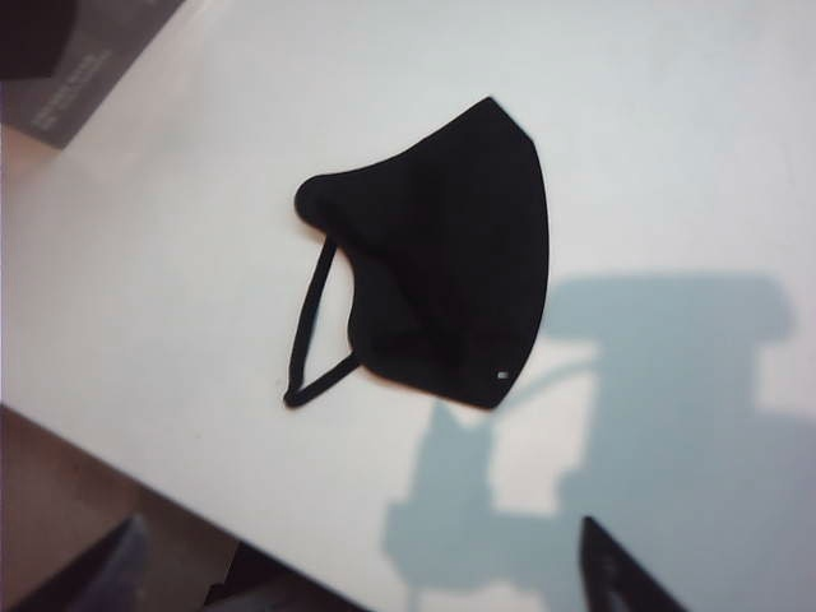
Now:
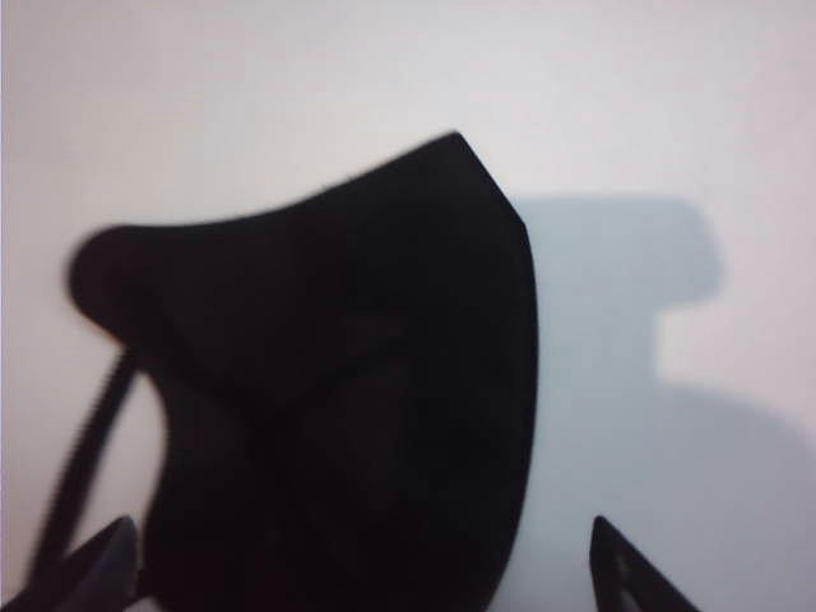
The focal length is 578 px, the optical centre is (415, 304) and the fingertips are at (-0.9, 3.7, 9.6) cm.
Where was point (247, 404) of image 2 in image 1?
[395, 255]
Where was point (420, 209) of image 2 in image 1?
[474, 142]
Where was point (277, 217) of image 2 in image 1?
[397, 159]
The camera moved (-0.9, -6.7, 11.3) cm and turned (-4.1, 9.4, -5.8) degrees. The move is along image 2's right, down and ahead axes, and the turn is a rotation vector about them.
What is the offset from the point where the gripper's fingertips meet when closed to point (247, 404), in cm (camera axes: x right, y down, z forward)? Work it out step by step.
In image 1: (395, 255)
Lens distortion: small
With the camera's turn undone = (395, 255) rotated by (4.1, -9.4, 5.8) degrees = (306, 205)
Parallax in y = 205 - 404 = -199 px
Pixels from centre = 205 - 304 = -99 px
Depth = (focal length × move down - pixels from centre × move ahead) / parallax = (578 × (-6.7) - (-99) × 11.3) / (-199) = (-3872.6 - (-1118.7)) / (-199) = -2753.9 / (-199) = 13.8 cm
Right of the camera = (x - centre x) × depth / focal length = (247 - 415) × 13.8 / 578 = -4.0 cm
Down from the camera = (y - centre y) × depth / focal length = (404 - 304) × 13.8 / 578 = 2.4 cm
Offset = (right, down, depth) - fingertips = (-4.0, 2.4, 13.8) - (-0.9, 3.7, 9.6) = (-3.1, -1.3, 4.2) cm
Between the fingers? no
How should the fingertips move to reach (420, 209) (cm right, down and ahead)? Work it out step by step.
In image 1: (474, 142)
Lens distortion: small
With the camera's turn undone = (474, 142) rotated by (4.1, -9.4, 5.8) degrees = (398, 100)
Parallax in y = 100 - 209 = -109 px
Pixels from centre = 100 - 304 = -204 px
Depth = (focal length × move down - pixels from centre × move ahead) / parallax = (578 × (-6.7) - (-204) × 11.3) / (-109) = (-3872.6 - (-2305.2)) / (-109) = -1567.4 / (-109) = 14.4 cm
Right of the camera = (x - centre x) × depth / focal length = (420 - 415) × 14.4 / 578 = 0.1 cm
Down from the camera = (y - centre y) × depth / focal length = (209 - 304) × 14.4 / 578 = -2.4 cm
Offset = (right, down, depth) - fingertips = (0.1, -2.4, 14.4) - (-0.9, 3.7, 9.6) = (1.0, -6.1, 4.8) cm
Between the fingers? no
